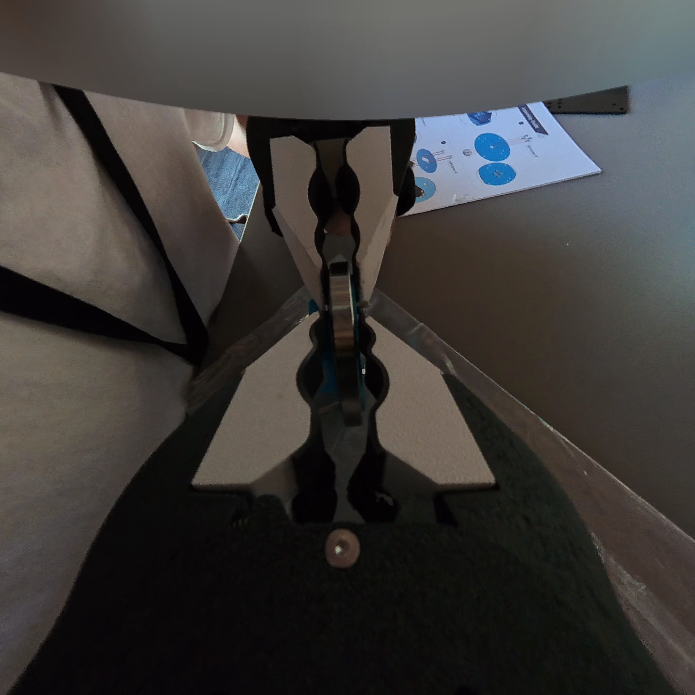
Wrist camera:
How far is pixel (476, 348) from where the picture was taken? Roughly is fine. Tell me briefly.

21 cm from the camera.

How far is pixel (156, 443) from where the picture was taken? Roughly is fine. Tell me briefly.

20 cm from the camera.

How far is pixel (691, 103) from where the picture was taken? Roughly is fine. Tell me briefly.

29 cm from the camera.

